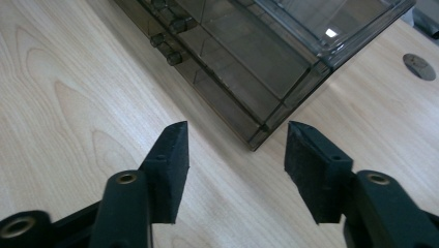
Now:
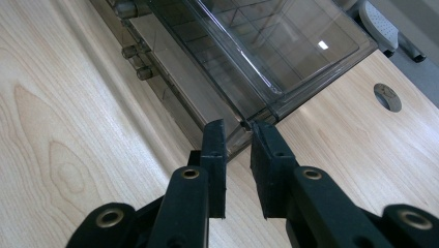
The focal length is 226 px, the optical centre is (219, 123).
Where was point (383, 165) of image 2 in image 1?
[425, 135]
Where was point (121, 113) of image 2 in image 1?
[155, 100]
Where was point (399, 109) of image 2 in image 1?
[433, 77]
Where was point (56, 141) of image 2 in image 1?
[98, 130]
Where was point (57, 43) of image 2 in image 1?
[87, 40]
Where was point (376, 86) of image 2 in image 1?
[404, 57]
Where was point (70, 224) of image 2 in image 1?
hidden
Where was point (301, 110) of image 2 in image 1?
[331, 85]
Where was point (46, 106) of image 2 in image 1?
[84, 99]
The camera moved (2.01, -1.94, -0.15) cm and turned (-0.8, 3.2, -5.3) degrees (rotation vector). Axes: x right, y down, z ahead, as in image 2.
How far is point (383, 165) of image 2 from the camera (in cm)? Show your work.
Same point in image 1: (425, 135)
Lens distortion: small
Corrected for the turn = (425, 135) rotated by (0.8, -3.2, 5.3) degrees = (401, 149)
Shift in x = 401 - 383 = 18 px
Pixels from centre = 401 - 219 = 182 px
Depth = (focal length * move right - pixels from centre * move ahead) / shift = (226 * 2.01 - 182 * (-0.15)) / 18 = (454.26 - (-27.3)) / 18 = 481.56 / 18 = 26.8 cm
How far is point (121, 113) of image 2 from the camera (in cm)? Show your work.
Same point in image 1: (155, 100)
Lens distortion: small
Corrected for the turn = (155, 100) rotated by (0.8, -3.2, 5.3) degrees = (144, 90)
Shift in x = 144 - 121 = 23 px
Pixels from centre = 144 - 219 = -75 px
Depth = (focal length * move right - pixels from centre * move ahead) / shift = (226 * 2.01 - (-75) * (-0.15)) / 23 = (454.26 - 11.25) / 23 = 443.01 / 23 = 19.3 cm
